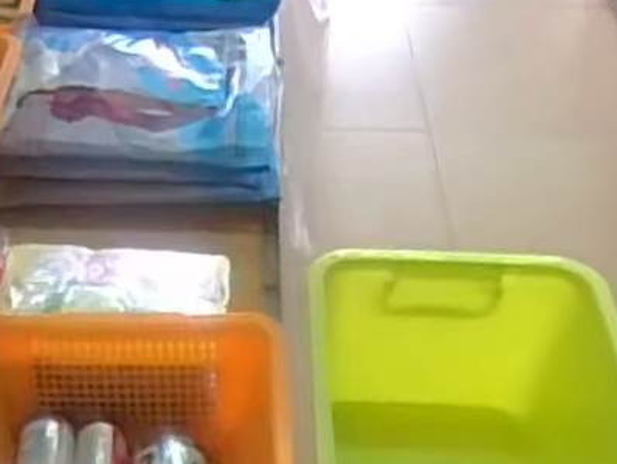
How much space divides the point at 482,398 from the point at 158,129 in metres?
0.619

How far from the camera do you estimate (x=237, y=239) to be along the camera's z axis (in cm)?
111.6

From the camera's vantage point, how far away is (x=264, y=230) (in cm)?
112.3

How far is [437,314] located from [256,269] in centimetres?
32.5

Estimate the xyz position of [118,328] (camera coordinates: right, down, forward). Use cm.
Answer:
(-16.7, 8.5, 86.5)

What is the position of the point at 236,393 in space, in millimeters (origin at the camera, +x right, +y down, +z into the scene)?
(-65, 143, 885)

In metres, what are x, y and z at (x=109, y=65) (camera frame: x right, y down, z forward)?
(-0.242, -0.202, 1.194)

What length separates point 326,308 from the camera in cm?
129.8

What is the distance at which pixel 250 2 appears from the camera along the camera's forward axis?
52.23 inches

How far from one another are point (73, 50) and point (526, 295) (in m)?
0.644

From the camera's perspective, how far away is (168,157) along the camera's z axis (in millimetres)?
1105

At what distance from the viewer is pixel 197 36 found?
1270 millimetres

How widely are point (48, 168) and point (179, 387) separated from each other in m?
0.349

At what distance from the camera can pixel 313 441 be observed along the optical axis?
1.450m

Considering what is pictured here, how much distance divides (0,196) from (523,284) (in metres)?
0.649

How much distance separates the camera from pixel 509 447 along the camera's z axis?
1.496 m

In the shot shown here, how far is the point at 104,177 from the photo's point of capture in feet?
3.633
